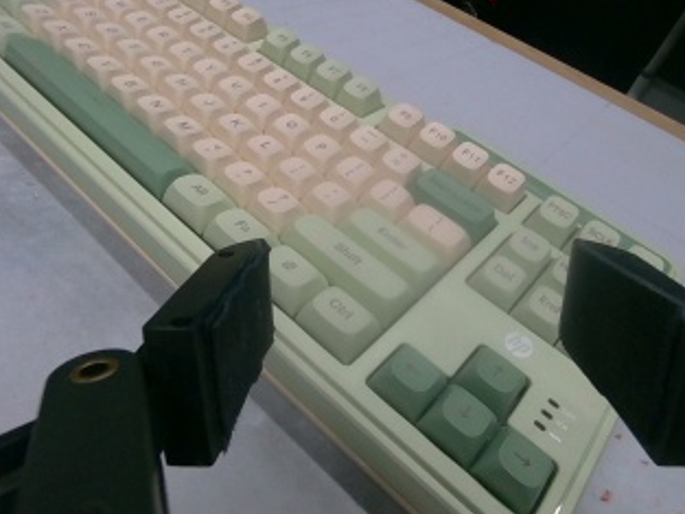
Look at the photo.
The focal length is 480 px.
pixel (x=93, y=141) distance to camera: 7.9 inches
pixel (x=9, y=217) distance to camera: 7.5 inches
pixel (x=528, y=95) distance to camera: 14.3 inches
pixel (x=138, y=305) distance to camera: 6.8 inches
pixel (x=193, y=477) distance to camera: 5.4 inches
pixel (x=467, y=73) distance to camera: 14.5 inches
